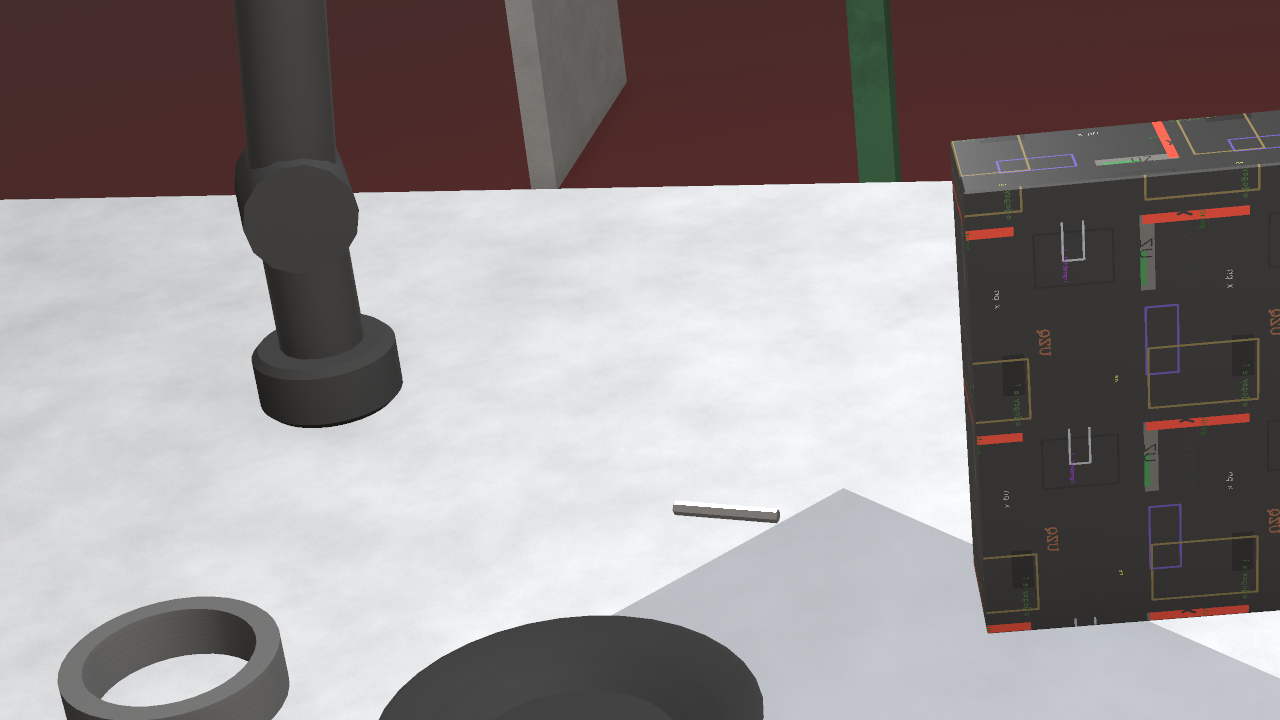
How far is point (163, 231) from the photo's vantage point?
153.9cm

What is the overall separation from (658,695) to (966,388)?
184mm

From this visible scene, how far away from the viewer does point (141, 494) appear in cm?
120.9

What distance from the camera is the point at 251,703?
0.995 m

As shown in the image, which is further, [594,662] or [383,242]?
[383,242]

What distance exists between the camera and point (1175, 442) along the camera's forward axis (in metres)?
0.959

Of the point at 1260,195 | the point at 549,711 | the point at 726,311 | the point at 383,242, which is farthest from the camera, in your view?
the point at 383,242

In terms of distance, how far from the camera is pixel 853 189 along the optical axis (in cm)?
147.3

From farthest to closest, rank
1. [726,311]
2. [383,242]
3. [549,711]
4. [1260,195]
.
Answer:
[383,242]
[726,311]
[549,711]
[1260,195]

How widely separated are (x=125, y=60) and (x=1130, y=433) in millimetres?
3813

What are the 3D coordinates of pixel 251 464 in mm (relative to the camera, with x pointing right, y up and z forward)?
(-203, -55, 1226)

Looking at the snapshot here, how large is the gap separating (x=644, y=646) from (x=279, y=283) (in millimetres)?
347

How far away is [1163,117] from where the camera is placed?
365.7cm

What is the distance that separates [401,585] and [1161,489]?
0.356 m

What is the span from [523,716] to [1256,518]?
0.316m

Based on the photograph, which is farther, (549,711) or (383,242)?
(383,242)

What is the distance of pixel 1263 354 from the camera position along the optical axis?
37.01 inches

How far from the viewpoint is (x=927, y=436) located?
1172 mm

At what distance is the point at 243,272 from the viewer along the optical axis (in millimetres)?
1462

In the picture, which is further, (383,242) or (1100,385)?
(383,242)

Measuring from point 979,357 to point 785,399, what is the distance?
0.288m

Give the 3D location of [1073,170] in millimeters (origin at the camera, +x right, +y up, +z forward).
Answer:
(170, 74, 920)

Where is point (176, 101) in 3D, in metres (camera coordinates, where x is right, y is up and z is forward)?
(-0.844, 0.471, 4.268)
